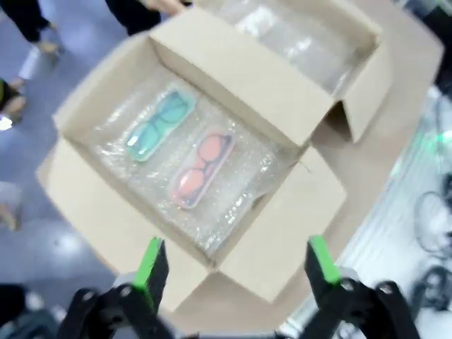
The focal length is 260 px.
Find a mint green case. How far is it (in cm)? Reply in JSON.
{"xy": [159, 125], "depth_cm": 46.7}
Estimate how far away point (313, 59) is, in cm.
53.6
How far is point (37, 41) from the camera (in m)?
1.349
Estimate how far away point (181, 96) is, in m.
0.496
